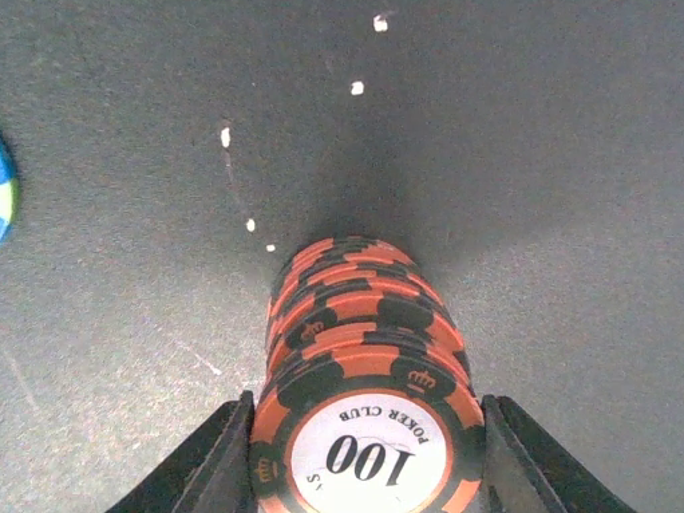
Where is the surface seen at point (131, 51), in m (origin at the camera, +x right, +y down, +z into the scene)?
(-0.044, -0.043, 0.108)

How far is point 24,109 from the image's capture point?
110mm

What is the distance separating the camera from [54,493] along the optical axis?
14.1 cm

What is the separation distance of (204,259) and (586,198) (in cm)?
9.2

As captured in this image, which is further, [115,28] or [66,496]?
[66,496]

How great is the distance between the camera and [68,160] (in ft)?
0.374

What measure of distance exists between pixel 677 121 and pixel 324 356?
0.330 feet

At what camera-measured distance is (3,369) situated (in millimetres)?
129

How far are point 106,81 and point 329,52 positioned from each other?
0.155ft

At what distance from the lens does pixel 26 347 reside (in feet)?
0.418

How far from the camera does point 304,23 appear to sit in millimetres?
108

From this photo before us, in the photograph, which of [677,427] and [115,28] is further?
[677,427]

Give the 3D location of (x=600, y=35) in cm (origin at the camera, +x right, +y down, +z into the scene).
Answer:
(5.7, -4.8, 11.2)

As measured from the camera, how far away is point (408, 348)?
0.270 ft

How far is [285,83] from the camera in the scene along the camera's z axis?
11.1cm

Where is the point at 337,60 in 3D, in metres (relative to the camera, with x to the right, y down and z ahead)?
(-0.001, -0.042, 0.110)

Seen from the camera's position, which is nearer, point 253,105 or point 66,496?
point 253,105

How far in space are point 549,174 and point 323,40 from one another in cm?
6.0

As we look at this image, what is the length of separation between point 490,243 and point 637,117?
0.144 feet

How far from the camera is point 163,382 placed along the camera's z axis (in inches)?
5.21

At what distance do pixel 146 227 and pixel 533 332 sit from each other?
0.322ft
